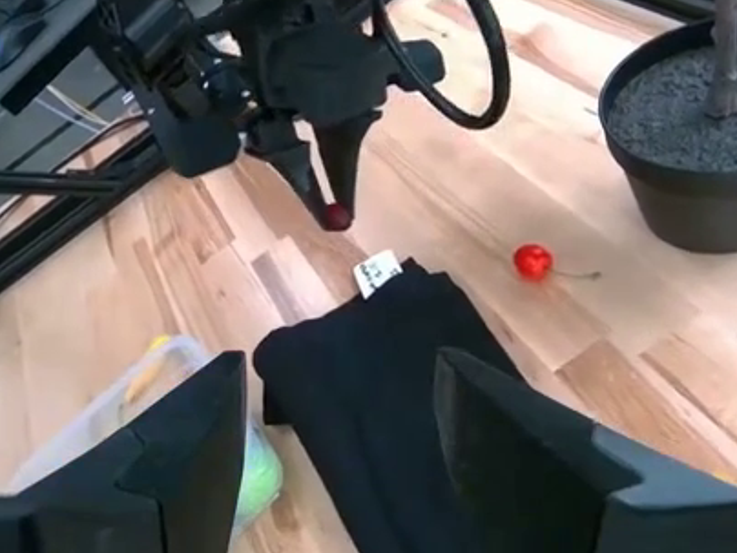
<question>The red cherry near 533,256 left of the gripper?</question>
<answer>no</answer>
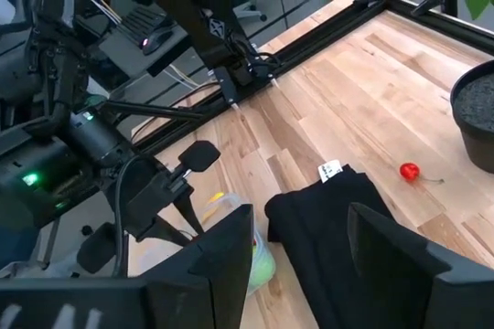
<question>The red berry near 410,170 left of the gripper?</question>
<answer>no</answer>
